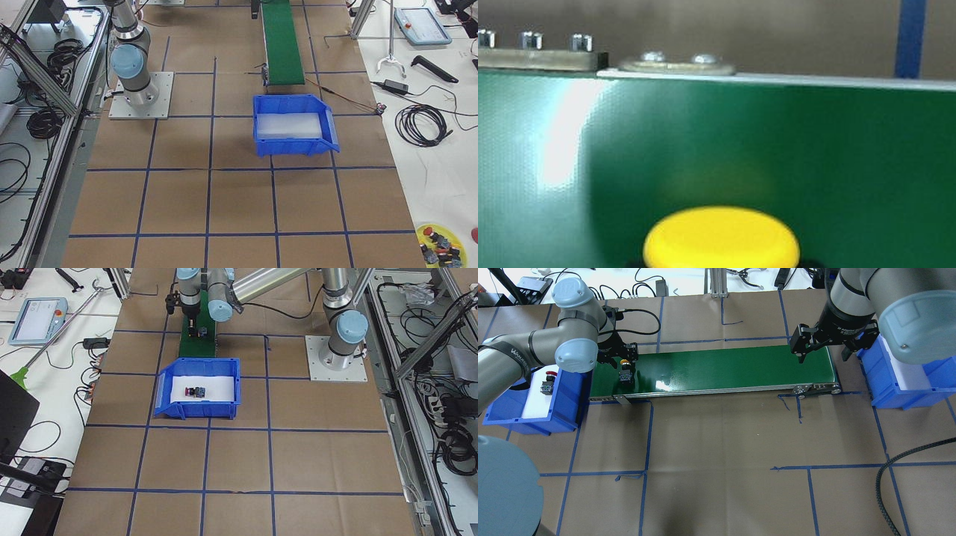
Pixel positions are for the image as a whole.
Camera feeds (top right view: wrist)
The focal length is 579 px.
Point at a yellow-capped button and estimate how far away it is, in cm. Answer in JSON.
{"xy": [720, 242], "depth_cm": 14.9}
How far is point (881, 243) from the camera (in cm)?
16.9
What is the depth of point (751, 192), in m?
0.17
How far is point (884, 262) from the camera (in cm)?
17.0
